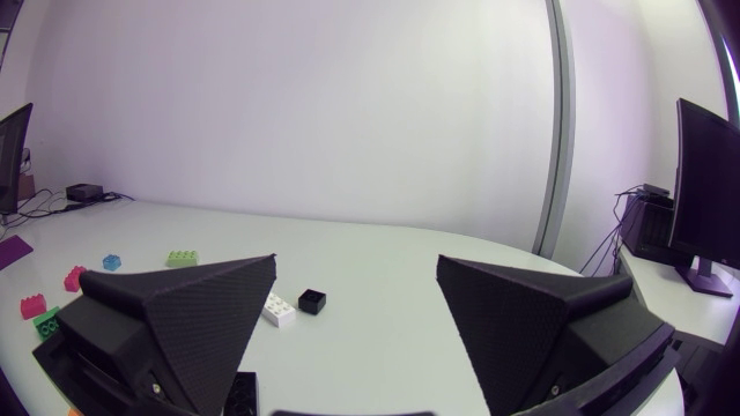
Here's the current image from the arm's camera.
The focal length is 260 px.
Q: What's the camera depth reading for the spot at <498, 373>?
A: 5.9 cm.
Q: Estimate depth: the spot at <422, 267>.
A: 53.3 cm.
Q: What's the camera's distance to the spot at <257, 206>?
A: 79.8 cm.
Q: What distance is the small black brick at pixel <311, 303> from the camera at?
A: 34.8 cm.
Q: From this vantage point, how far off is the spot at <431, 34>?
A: 69.3 cm.
